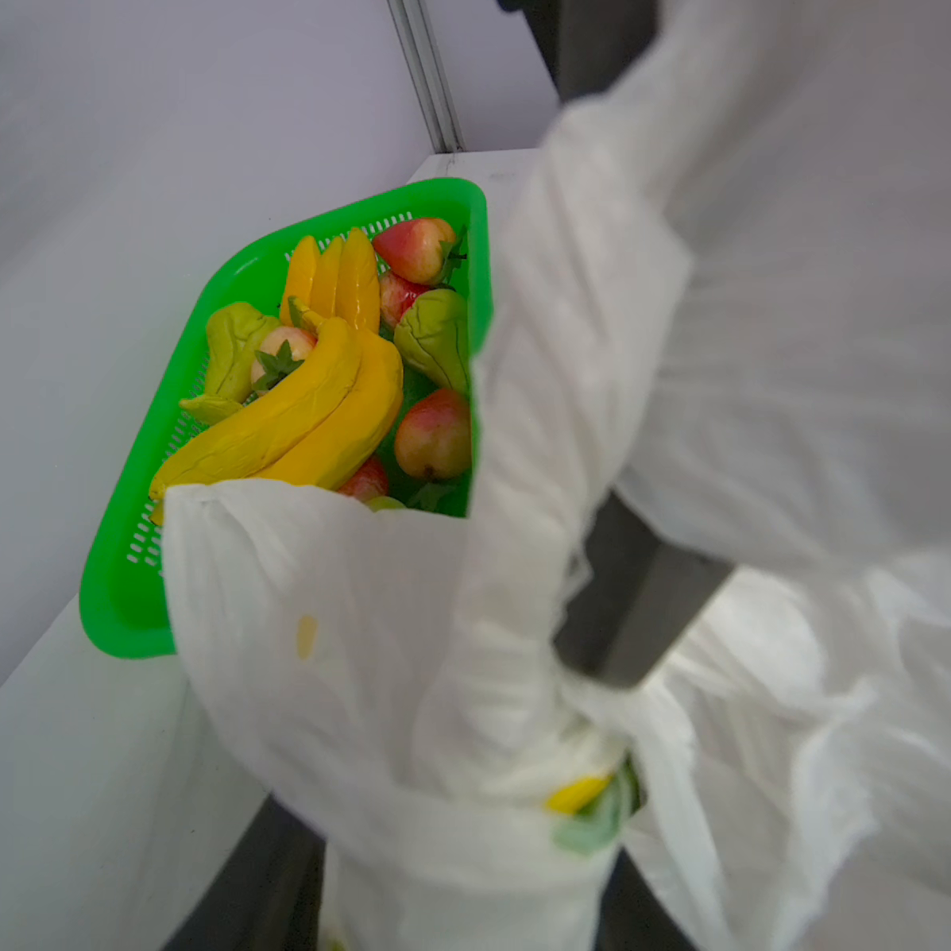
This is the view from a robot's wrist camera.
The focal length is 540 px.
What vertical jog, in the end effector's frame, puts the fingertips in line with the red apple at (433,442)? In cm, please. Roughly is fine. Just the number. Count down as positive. 6
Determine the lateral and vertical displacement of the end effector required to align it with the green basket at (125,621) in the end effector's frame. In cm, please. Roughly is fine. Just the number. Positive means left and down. (17, 12)
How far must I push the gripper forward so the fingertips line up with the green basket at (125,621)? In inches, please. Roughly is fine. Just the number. 7
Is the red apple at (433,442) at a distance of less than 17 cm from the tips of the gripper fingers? nope
